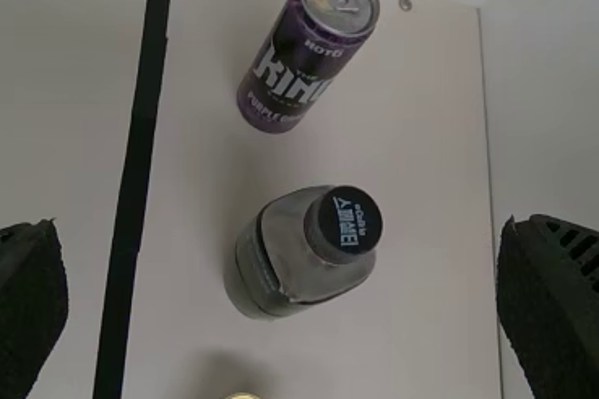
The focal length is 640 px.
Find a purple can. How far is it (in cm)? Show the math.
Location: (328, 18)
Opposite edges: (273, 29), (339, 69)
Size in the image = √((339 − 273)² + (69 − 29)²) = 77 px
Physical size ≈ 5.1 cm
Depth = focal length × physical size / size in the image = 640 × 5.1 / 77 = 42.4 cm
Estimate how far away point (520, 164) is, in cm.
55.9
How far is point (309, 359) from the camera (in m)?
0.48
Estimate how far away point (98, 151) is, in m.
0.47
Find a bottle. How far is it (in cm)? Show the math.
Location: (305, 252)
Opposite edges: (282, 196), (324, 300)
Size in the image = √((324 − 282)² + (300 − 196)²) = 112 px
Physical size ≈ 6.4 cm
Depth = focal length × physical size / size in the image = 640 × 6.4 / 112 = 36.6 cm
